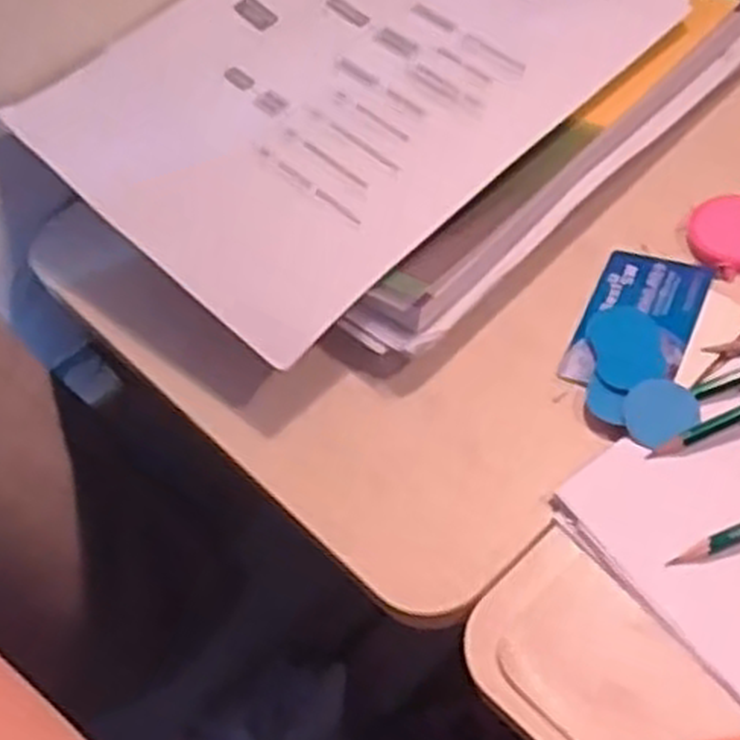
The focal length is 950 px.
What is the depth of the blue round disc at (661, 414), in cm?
42.7
